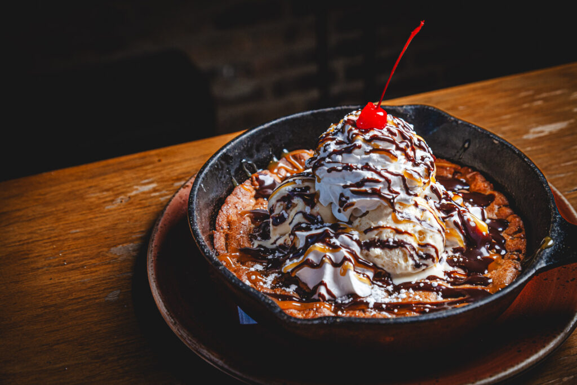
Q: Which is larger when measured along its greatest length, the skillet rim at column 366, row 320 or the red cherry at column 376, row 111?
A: the skillet rim
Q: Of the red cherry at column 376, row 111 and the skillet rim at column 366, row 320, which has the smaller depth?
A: the skillet rim
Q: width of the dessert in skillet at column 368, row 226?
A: approx. 5.6 inches
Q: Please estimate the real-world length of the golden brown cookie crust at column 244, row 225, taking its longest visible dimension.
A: approx. 6.0 inches
